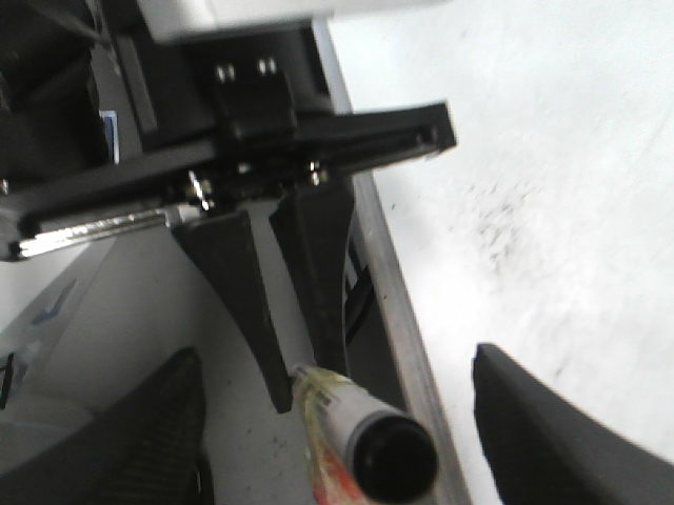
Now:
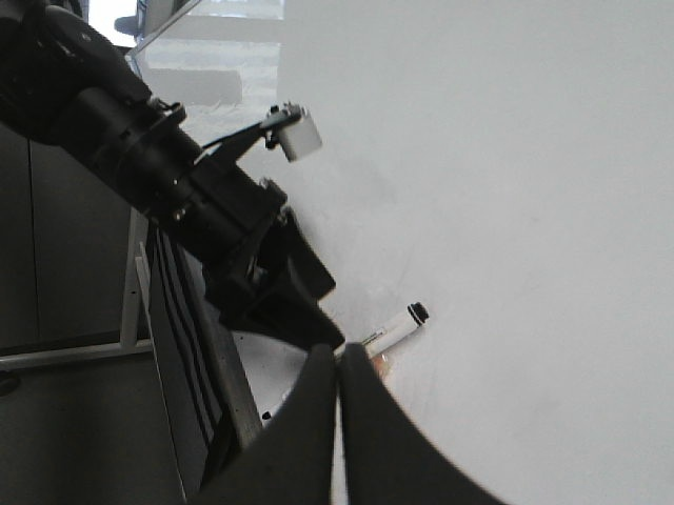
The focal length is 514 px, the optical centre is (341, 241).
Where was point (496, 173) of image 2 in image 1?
out of view
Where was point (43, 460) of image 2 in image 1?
[187, 283]
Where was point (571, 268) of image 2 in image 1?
out of view
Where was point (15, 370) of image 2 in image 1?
hidden
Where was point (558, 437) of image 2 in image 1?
out of view
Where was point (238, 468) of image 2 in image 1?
on the gripper
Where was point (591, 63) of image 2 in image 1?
out of view
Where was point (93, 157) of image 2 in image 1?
moved
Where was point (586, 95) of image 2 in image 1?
out of view
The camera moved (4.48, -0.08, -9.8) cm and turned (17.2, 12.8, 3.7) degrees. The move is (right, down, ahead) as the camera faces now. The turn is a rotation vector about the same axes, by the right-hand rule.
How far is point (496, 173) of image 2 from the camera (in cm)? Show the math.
Match in image 1: out of view, so can't triangulate
Estimated depth ≈ 38.7 cm
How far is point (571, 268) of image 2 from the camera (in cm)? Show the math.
Match in image 1: out of view, so can't triangulate
Estimated depth ≈ 32.6 cm
